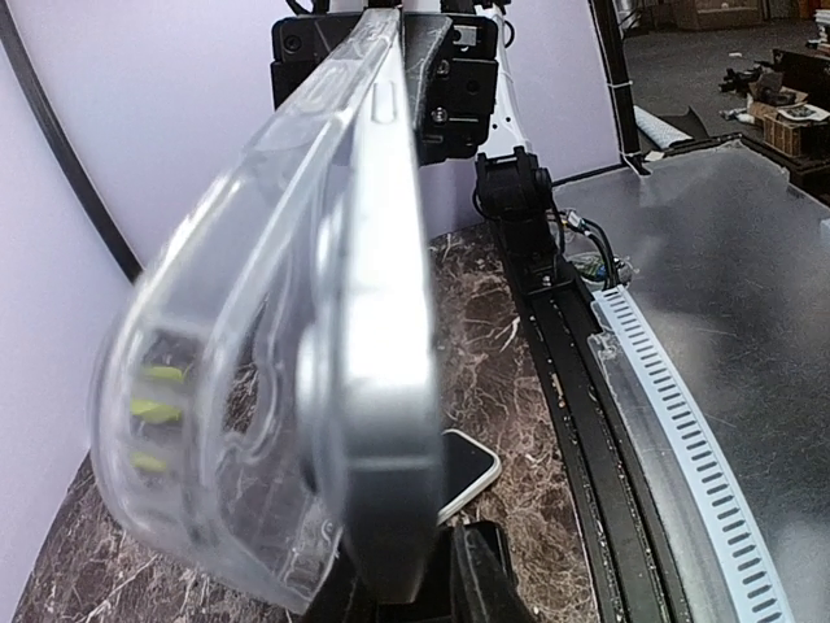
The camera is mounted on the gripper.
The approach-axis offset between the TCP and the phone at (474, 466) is 20.5 centimeters.
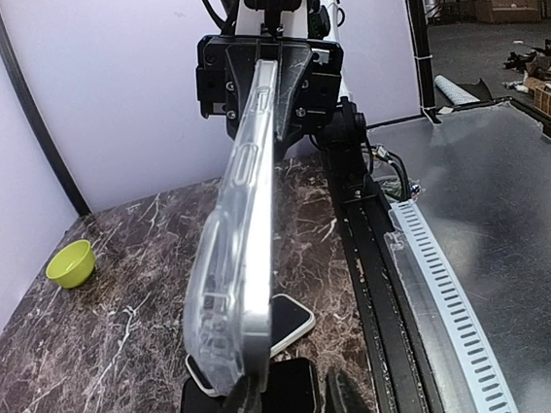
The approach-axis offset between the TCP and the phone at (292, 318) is 22.6 centimeters.
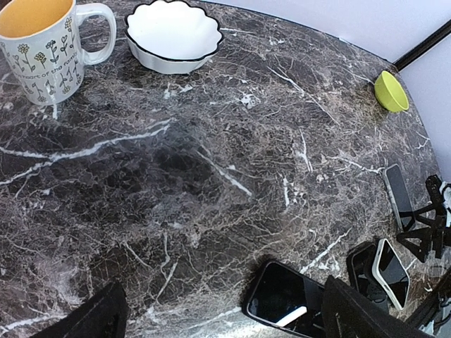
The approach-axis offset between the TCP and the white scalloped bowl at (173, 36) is 31.7 centimeters.
